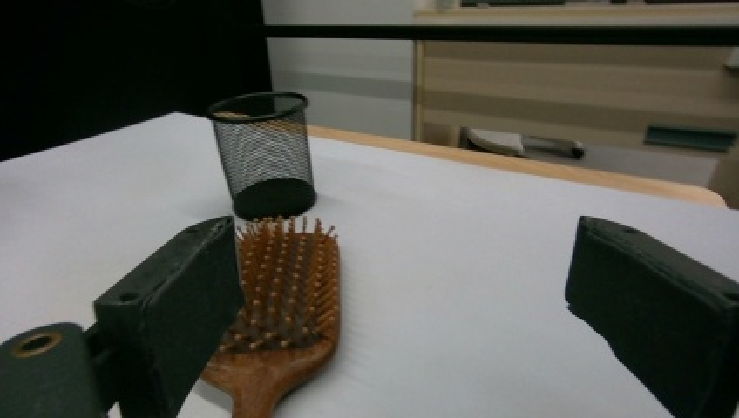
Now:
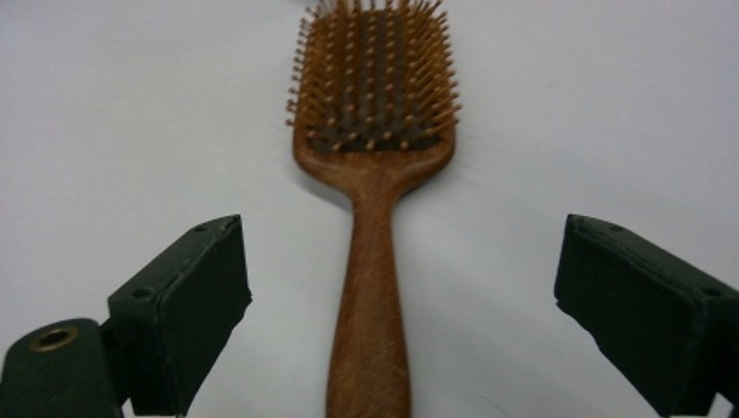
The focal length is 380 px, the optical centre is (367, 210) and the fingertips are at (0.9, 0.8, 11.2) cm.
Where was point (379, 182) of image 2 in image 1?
[261, 380]
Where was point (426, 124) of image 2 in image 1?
[309, 324]
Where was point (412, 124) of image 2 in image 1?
[294, 325]
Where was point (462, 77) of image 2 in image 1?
[355, 283]
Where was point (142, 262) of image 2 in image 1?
out of view
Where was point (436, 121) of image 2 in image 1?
[320, 321]
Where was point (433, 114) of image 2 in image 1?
[315, 315]
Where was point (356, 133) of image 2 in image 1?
[242, 334]
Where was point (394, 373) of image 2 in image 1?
out of view
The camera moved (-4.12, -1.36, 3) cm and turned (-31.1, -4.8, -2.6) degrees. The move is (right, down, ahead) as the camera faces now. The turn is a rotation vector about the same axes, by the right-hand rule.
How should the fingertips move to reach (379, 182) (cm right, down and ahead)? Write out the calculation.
Match in image 1: (261, 380)
Lens distortion: small
With the camera's turn undone = (261, 380) rotated by (31.1, 4.8, 2.6) degrees = (300, 159)
Shift in x = 300 - 379 = -79 px
Pixels from centre = 300 - 367 = -67 px
Depth = (focal length * move right - pixels from centre * move ahead) / shift = (380 * (-4.12) - (-67) * 3) / (-79) = (-1565.6 - (-201)) / (-79) = -1364.6 / (-79) = 17.3 cm
Right of the camera = (x - centre x) * depth / focal length = (379 - 367) * 17.3 / 380 = 0.5 cm
Down from the camera = (y - centre y) * depth / focal length = (182 - 210) * 17.3 / 380 = -1.3 cm
From the fingertips = (right, down, depth) - fingertips = (0.5, -1.3, 17.3) - (0.9, 0.8, 11.2) = (-0.4, -2.1, 6.1) cm
Between the fingers? no
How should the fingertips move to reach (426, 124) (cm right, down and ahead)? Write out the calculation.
Match in image 1: (309, 324)
Lens distortion: small
With the camera's turn undone = (309, 324) rotated by (31.1, 4.8, 2.6) degrees = (342, 110)
Shift in x = 342 - 426 = -84 px
Pixels from centre = 342 - 367 = -25 px
Depth = (focal length * move right - pixels from centre * move ahead) / shift = (380 * (-4.12) - (-25) * 3) / (-84) = (-1565.6 - (-75)) / (-84) = -1490.6 / (-84) = 17.7 cm
Right of the camera = (x - centre x) * depth / focal length = (426 - 367) * 17.7 / 380 = 2.7 cm
Down from the camera = (y - centre y) * depth / focal length = (124 - 210) * 17.7 / 380 = -4.0 cm
From the fingertips = (right, down, depth) - fingertips = (2.7, -4.0, 17.7) - (0.9, 0.8, 11.2) = (1.8, -4.8, 6.5) cm
Between the fingers? no
